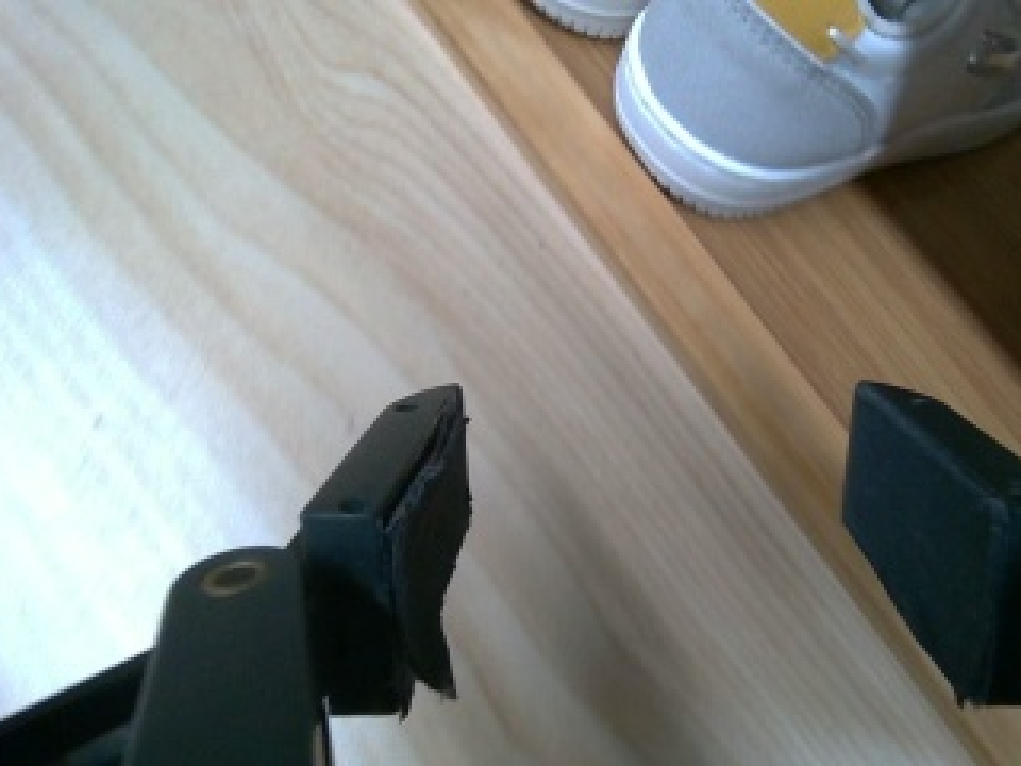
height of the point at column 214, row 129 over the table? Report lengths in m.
~0.000 metres
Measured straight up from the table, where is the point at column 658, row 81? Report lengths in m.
~0.024 metres
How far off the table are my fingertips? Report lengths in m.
~0.047 metres
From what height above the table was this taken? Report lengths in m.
~0.153 metres
